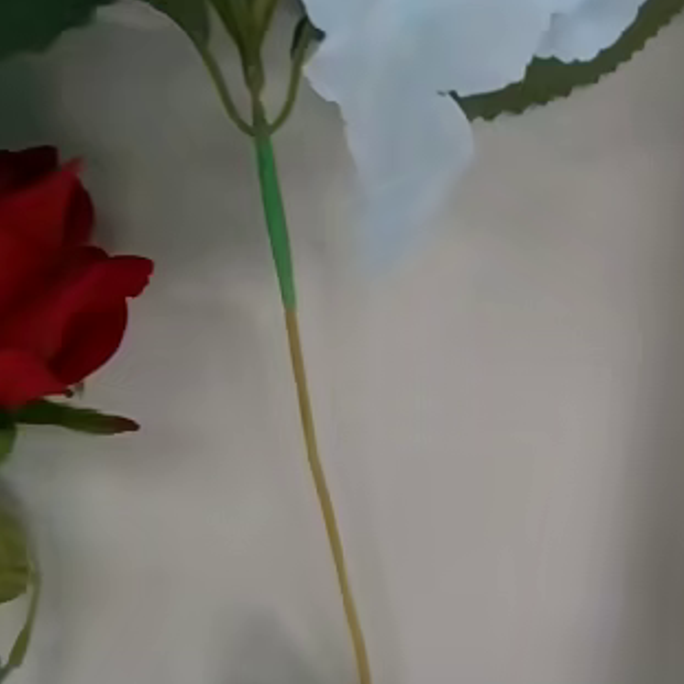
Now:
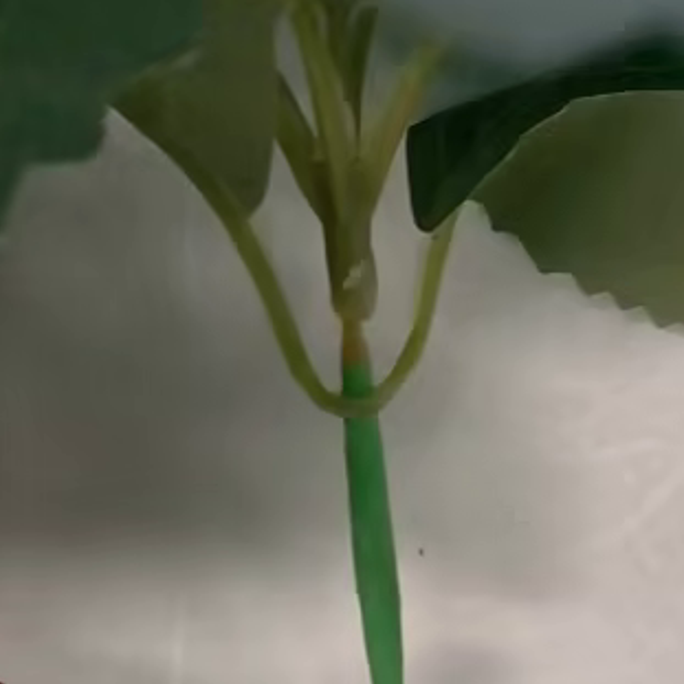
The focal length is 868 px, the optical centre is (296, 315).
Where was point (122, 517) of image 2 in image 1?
[167, 229]
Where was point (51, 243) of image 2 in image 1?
[130, 87]
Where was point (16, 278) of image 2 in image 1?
[114, 105]
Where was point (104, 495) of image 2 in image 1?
[158, 217]
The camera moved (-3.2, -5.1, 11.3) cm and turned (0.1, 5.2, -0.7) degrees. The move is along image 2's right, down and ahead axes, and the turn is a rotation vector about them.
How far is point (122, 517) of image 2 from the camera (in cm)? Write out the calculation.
Match in image 1: (167, 229)
Lens distortion: small
Without the rotation = (167, 229) rotated by (-0.1, -5.2, 0.7) degrees = (86, 227)
Shift in y = 227 - 517 = -290 px
Pixels from centre = 227 - 315 = -88 px
Depth = (focal length * move down - pixels from centre * move ahead) / shift = (868 * (-5.1) - (-88) * 11.3) / (-290) = (-4426.8 - (-994.4)) / (-290) = -3432.4 / (-290) = 11.8 cm
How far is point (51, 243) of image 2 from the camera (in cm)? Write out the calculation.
Match in image 1: (130, 87)
Lens distortion: small
Without the rotation = (130, 87) rotated by (-0.1, -5.2, 0.7) degrees = (50, 81)
Shift in y = 81 - 243 = -162 px
Pixels from centre = 81 - 315 = -234 px
Depth = (focal length * move down - pixels from centre * move ahead) / shift = (868 * (-5.1) - (-234) * 11.3) / (-162) = (-4426.8 - (-2644.2)) / (-162) = -1782.6 / (-162) = 11.0 cm
